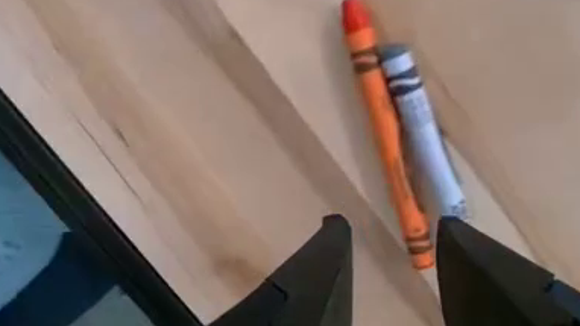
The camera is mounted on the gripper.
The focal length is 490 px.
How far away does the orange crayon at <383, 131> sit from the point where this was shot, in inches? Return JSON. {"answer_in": 5.8}
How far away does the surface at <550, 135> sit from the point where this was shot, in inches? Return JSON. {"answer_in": 5.3}
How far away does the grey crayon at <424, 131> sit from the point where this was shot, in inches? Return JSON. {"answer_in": 5.6}
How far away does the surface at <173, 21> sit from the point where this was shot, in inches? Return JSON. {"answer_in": 6.5}
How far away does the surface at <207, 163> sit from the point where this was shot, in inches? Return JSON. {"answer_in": 7.1}
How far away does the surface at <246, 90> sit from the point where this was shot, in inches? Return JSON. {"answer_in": 6.5}
